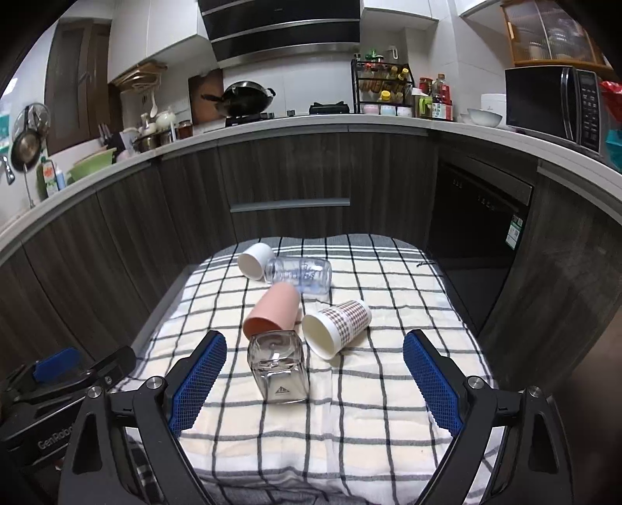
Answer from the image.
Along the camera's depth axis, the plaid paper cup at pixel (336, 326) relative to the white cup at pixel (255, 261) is closer.
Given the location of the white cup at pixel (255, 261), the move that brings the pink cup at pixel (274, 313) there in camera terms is 66 mm to the left, 79 mm up and 151 mm forward.
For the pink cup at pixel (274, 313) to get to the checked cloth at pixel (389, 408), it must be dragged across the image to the right.
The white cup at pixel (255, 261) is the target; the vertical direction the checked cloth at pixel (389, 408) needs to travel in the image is up.
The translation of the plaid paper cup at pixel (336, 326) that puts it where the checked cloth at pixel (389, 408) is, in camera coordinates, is 68 mm to the right, 104 mm down and 54 mm back.
